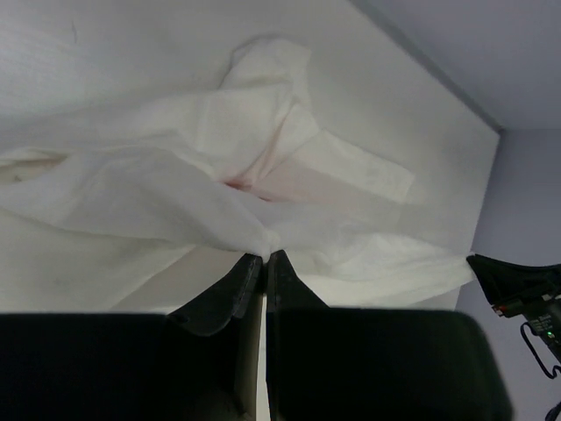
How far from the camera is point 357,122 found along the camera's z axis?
514 mm

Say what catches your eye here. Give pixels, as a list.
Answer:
- t-shirt (175, 176)

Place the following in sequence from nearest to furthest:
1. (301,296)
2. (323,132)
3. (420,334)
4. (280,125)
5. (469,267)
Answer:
(420,334) < (301,296) < (280,125) < (323,132) < (469,267)

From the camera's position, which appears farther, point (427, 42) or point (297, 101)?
point (427, 42)

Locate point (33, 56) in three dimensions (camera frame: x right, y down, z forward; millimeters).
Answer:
(-193, -127, 269)

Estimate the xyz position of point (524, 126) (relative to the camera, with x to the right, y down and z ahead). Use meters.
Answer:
(0.586, -0.212, 0.800)

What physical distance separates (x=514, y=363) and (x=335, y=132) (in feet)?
2.39

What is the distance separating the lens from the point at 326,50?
1.478 ft

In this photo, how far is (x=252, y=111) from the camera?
15.40 inches

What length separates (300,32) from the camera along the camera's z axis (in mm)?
419

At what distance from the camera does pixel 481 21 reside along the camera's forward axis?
472 mm

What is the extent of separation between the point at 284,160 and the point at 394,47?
0.919 feet

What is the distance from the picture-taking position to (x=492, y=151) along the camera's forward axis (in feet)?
2.73

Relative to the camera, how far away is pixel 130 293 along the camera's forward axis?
34.4 centimetres

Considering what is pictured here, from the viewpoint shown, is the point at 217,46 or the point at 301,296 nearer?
the point at 301,296

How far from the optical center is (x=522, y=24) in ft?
1.50

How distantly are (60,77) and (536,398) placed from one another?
3.396 ft

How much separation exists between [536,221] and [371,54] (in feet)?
2.00
